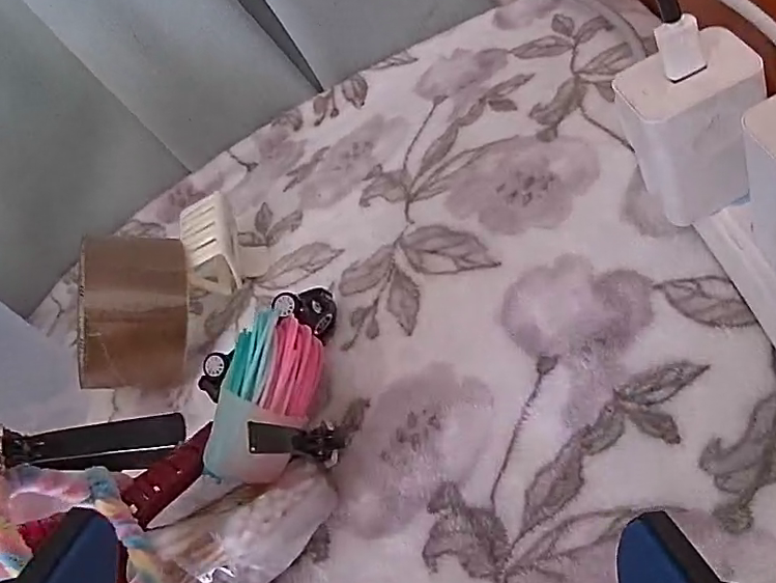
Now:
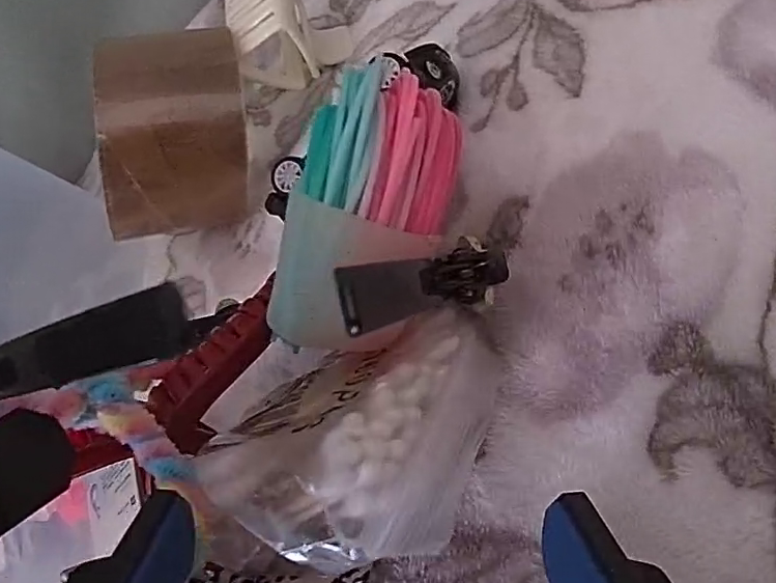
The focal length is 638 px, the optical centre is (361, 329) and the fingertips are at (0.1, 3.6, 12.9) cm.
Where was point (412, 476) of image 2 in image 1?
[270, 542]
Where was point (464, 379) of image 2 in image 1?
[313, 503]
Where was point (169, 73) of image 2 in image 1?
[139, 274]
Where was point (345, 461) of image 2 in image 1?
[237, 527]
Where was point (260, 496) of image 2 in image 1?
[190, 551]
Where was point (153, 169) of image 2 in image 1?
[119, 343]
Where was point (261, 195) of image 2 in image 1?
[193, 373]
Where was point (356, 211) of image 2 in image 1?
[258, 402]
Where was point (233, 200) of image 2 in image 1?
[171, 372]
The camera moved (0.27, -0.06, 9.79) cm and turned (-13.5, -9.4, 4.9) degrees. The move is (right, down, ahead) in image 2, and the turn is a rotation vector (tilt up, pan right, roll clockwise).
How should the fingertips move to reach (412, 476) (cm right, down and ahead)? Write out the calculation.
Same point in image 1: (270, 542)
Lens distortion: too large to triangulate
Estimated depth ≈ 11.6 cm
Right of the camera = (x - centre x) * depth / focal length = (412 - 361) * 11.6 / 638 = 0.9 cm
Down from the camera = (y - centre y) * depth / focal length = (476 - 329) * 11.6 / 638 = 2.7 cm
From the fingertips = (right, down, depth) - fingertips = (0.9, 2.7, 11.6) - (0.1, 3.6, 12.9) = (0.8, -0.9, -1.3) cm
Would closing now pinch that exact spot? maybe
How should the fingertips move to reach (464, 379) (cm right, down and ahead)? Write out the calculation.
Same point in image 1: (313, 503)
Lens distortion: small
Without the rotation = (313, 503) rotated by (13.5, 9.4, -4.9) degrees = (426, 348)
Shift in x = 426 - 464 = -38 px
Pixels from centre = 426 - 361 = 65 px
Depth = (focal length * move right - pixels from centre * move ahead) / shift = (638 * 0.27 - 65 * 9.79) / (-38) = (172.26 - 636.35) / (-38) = -464.09 / (-38) = 12.2 cm
Right of the camera = (x - centre x) * depth / focal length = (464 - 361) * 12.2 / 638 = 2.0 cm
Down from the camera = (y - centre y) * depth / focal length = (379 - 329) * 12.2 / 638 = 1.0 cm
From the fingertips = (right, down, depth) - fingertips = (2.0, 1.0, 12.2) - (0.1, 3.6, 12.9) = (1.9, -2.6, -0.7) cm
Would closing now pinch that exact spot? no
